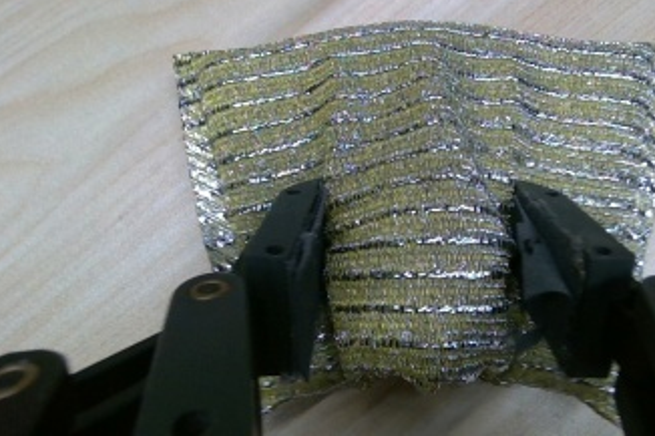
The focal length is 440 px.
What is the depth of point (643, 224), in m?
0.10
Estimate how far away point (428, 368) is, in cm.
7.9
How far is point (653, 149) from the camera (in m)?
0.11
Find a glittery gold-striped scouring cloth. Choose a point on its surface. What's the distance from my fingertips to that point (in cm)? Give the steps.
Where the fingertips would meet: pixel (419, 224), depth ≈ 11.4 cm
Glittery gold-striped scouring cloth: pixel (418, 111), depth ≈ 9.0 cm
Forward = object depth - fingertip depth = 9.0 - 11.4 = -2.4 cm
Right of the fingertips ≈ -0.2 cm
Down from the fingertips ≈ -2.5 cm
Total distance = √(forward² + right² + down²) = √((-2.4)² + (-0.2)² + (-2.5)²) = 3.5 cm
